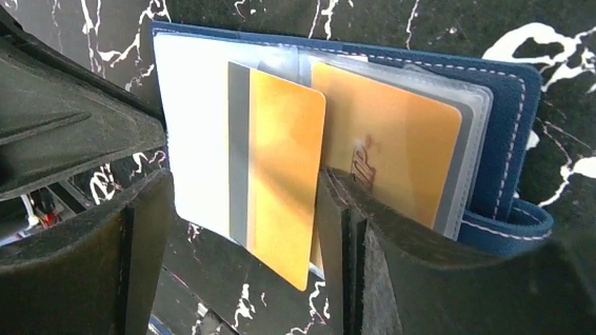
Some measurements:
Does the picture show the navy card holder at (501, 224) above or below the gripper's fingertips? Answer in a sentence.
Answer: The navy card holder at (501, 224) appears below the gripper's fingertips in the picture.
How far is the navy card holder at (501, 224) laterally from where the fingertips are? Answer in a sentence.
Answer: The left/right displacement of the navy card holder at (501, 224) relative to the tool tip is 7.5 centimeters right.
